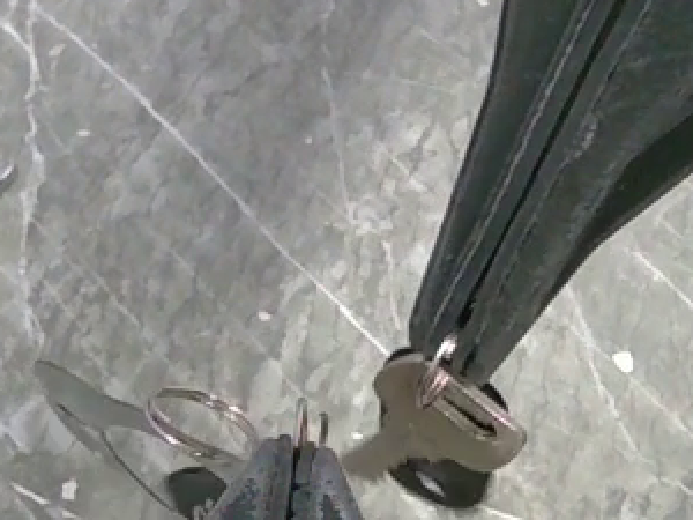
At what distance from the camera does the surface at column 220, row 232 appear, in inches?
approx. 18 inches

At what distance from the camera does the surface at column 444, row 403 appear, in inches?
approx. 6 inches

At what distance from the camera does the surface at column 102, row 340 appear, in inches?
approx. 17 inches

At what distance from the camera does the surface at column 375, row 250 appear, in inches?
approx. 18 inches

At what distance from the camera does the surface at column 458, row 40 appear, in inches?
approx. 21 inches

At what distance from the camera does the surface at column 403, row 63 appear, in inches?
approx. 21 inches

